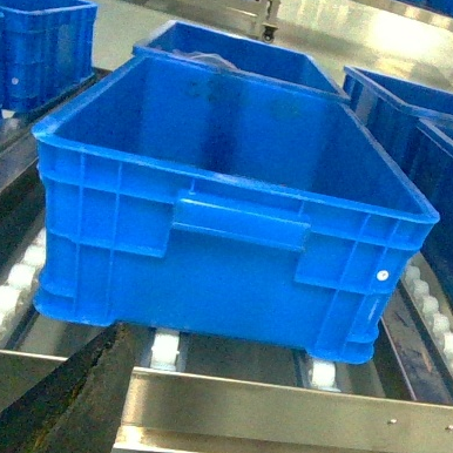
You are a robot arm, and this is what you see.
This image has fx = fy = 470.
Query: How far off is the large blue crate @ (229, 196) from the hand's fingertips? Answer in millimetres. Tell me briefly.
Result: Something like 257 millimetres.
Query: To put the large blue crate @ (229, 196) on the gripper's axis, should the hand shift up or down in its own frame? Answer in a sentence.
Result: You'd move down.
